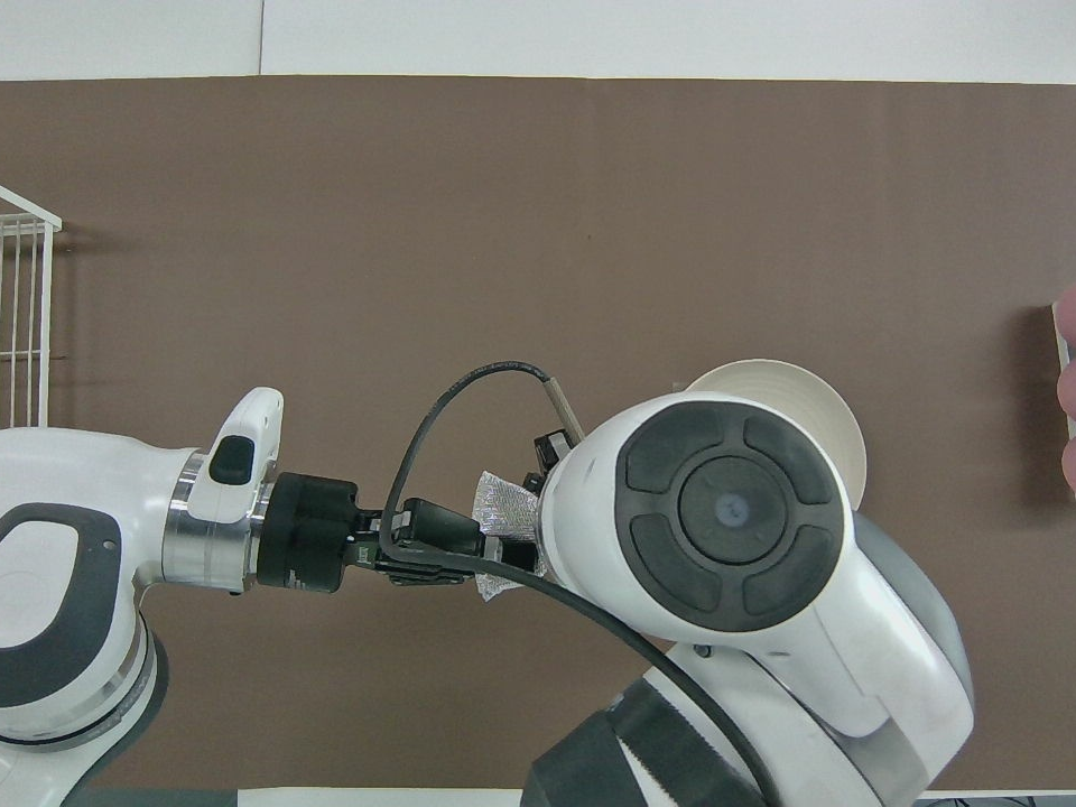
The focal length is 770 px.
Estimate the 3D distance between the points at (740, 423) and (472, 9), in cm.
84.9
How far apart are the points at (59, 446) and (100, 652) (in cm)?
13.0
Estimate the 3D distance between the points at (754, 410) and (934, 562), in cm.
70.6
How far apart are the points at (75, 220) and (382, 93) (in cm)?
38.1
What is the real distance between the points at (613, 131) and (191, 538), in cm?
64.7
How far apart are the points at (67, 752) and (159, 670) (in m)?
0.065
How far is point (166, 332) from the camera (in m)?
0.869
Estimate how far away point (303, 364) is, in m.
0.866
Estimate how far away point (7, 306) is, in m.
0.863
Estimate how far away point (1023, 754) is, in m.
0.814
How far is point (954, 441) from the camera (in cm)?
85.0
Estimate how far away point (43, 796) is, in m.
0.457
